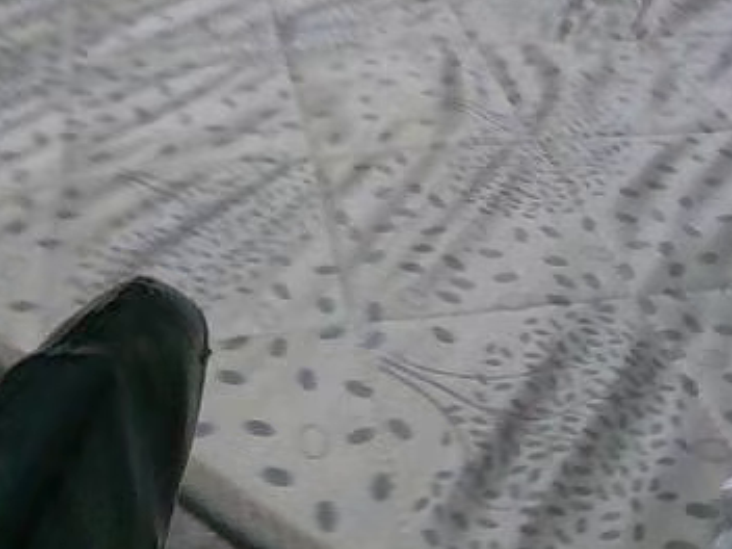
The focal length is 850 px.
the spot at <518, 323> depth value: 0.279 m
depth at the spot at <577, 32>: 0.458 m
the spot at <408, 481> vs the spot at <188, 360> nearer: the spot at <188, 360>
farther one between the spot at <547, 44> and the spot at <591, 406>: the spot at <547, 44>
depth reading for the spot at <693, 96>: 0.404 m
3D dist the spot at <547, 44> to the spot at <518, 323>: 0.221 m
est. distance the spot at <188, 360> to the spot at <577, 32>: 0.411 m
